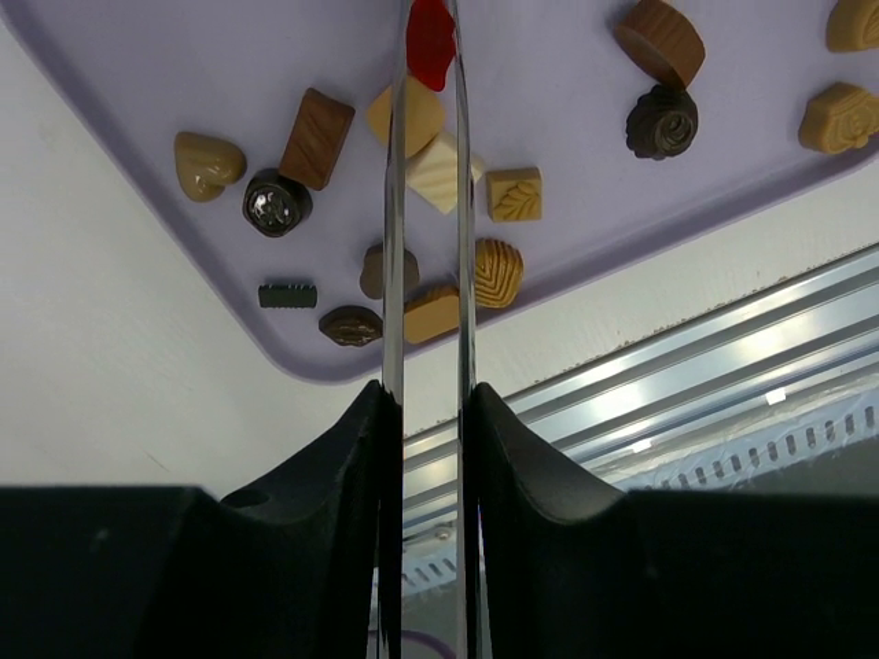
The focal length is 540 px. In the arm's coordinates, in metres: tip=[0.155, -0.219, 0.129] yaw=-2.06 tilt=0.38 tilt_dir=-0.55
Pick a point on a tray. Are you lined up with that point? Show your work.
Tray: pixel (563, 81)
Going straight down, the gripper lands at: (424, 251)
Offset right in the image ~ 0.056 m
Offset up in the image ~ 0.073 m
Image right, in the arm's axes = (cos(yaw), sin(yaw)) = (cos(-2.06), sin(-2.06)) = (-0.470, -0.883)
Image up, in the arm's axes = (-sin(yaw), cos(yaw)) = (0.883, -0.470)
Move = offset right * image right + offset up * image up = 0.056 * (-0.470, -0.883) + 0.073 * (0.883, -0.470) = (0.038, -0.084) m
Target = tip + move = (0.155, -0.219) + (0.038, -0.084) = (0.193, -0.303) m
Length of the move = sqrt(0.038**2 + (-0.084)**2) = 0.092 m
Lined up (within 0.02 m)? 0.092 >= 0.02, so no
